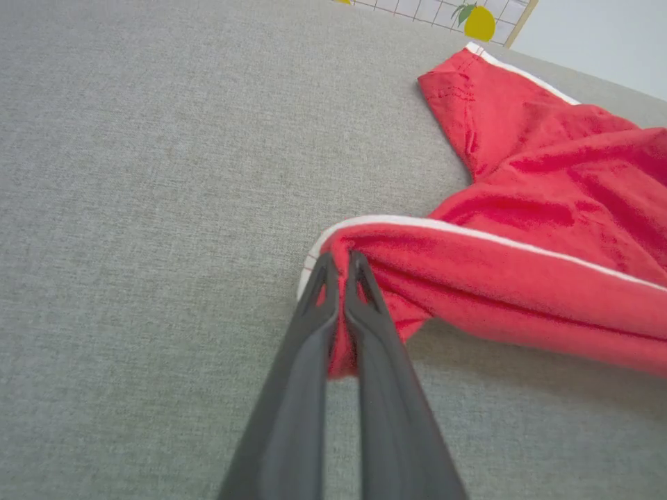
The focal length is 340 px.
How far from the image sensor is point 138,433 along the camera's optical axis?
0.128m

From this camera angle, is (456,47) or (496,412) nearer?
(496,412)

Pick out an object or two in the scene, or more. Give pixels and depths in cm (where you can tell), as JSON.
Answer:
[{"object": "garment", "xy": [515, 139], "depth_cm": 23.9}, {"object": "white stripe begins", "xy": [308, 263]}]

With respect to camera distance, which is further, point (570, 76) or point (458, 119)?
point (570, 76)

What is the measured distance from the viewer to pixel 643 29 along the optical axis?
0.880m

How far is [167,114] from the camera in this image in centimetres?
19.9

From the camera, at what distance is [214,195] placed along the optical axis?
7.04 inches

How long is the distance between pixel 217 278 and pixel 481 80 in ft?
0.844

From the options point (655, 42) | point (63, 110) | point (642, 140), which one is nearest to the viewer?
point (63, 110)

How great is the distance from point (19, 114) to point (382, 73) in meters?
0.244

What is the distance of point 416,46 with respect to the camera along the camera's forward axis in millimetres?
312

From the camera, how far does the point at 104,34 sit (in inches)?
8.97

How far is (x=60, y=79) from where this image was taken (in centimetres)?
19.9

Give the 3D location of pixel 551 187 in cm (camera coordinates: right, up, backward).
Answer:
(13.3, 3.8, -20.7)

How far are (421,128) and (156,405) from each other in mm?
227

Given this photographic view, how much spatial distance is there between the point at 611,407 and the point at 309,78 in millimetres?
270

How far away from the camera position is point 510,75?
0.282 m

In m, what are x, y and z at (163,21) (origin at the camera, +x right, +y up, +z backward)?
(-0.129, 0.174, -0.248)
